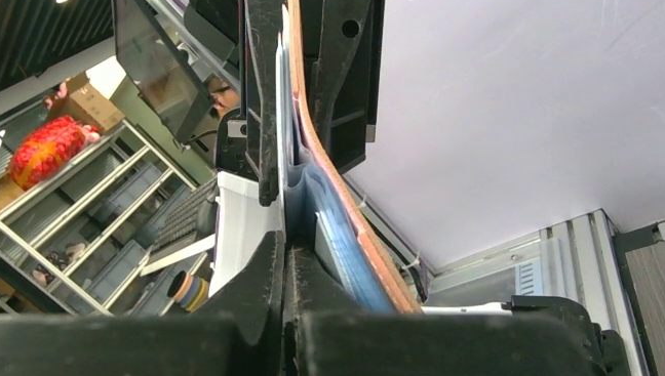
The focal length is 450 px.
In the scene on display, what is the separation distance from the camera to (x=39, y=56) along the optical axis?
3762 millimetres

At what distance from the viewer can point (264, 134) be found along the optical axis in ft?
0.528

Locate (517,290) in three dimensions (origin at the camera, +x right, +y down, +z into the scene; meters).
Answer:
(0.261, 0.146, 0.655)

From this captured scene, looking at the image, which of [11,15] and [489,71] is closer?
[489,71]

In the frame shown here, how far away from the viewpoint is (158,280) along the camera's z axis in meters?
3.649

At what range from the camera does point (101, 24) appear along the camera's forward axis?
4.159 metres

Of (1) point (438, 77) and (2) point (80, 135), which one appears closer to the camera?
(1) point (438, 77)

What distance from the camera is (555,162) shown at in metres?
0.646

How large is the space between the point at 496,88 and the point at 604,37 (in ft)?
0.419

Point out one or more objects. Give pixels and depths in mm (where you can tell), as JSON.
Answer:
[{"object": "light blue pockets", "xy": [345, 249], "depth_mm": 103}, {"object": "thin card", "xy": [280, 90]}]

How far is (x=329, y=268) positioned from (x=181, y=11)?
2.102ft

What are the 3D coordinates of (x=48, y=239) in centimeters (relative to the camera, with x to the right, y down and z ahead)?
(-224.0, 40.6, 329.6)

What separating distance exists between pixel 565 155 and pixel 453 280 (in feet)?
0.887

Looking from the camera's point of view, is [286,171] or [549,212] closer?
[286,171]

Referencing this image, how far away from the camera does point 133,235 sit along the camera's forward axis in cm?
377.6

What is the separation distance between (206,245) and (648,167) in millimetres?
596

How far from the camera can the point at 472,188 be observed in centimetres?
71.1

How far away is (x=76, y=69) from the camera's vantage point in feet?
13.569
